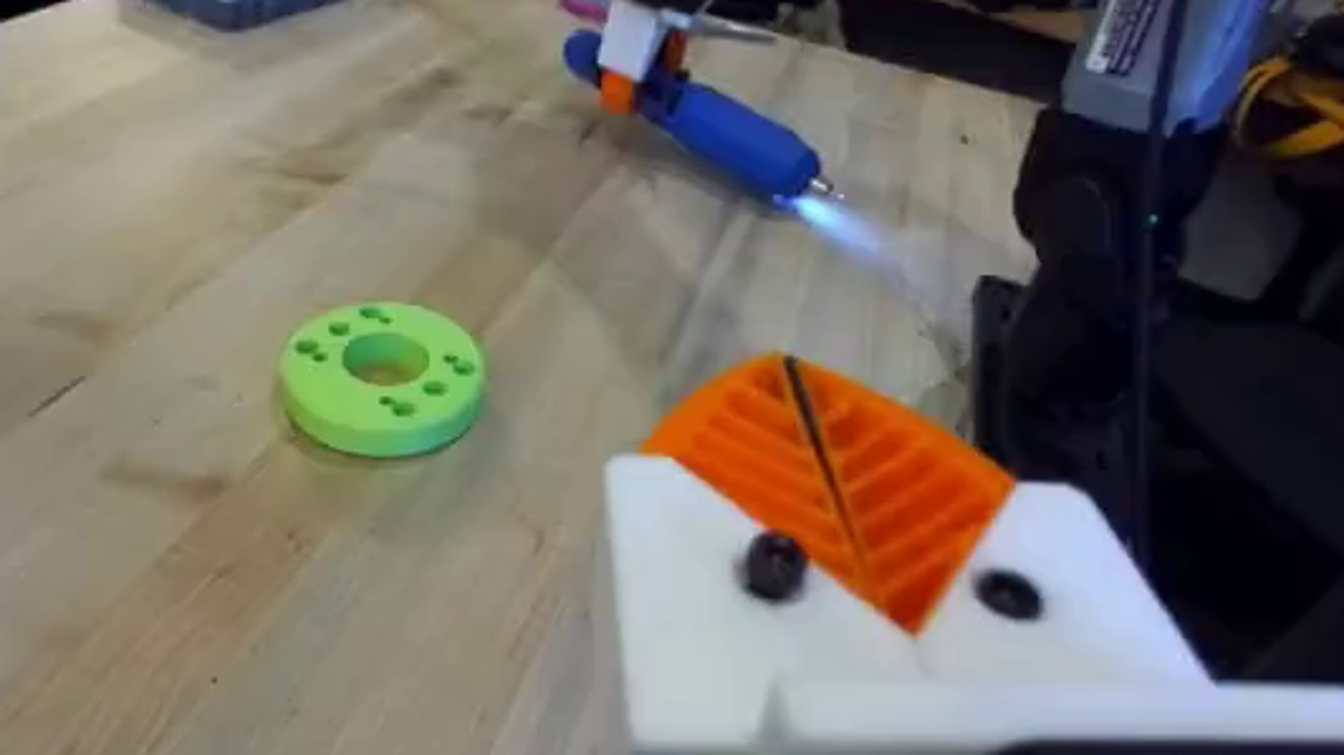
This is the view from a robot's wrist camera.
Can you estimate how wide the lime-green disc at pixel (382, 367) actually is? About 85 millimetres
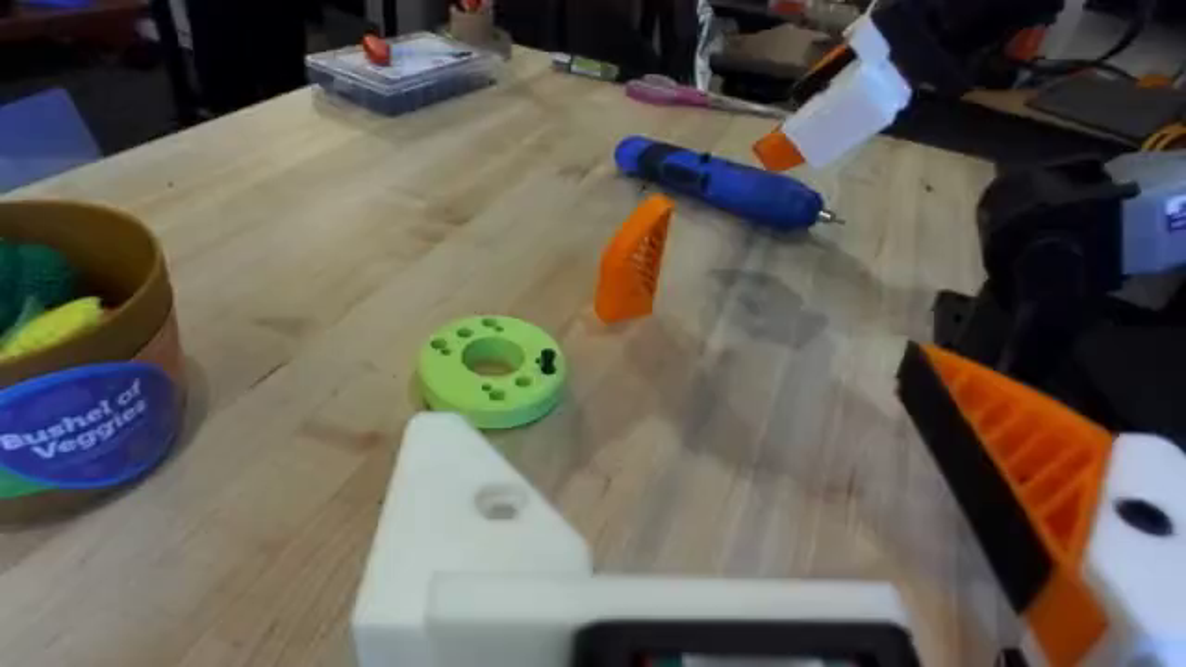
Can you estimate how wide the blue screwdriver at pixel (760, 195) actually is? About 44 millimetres
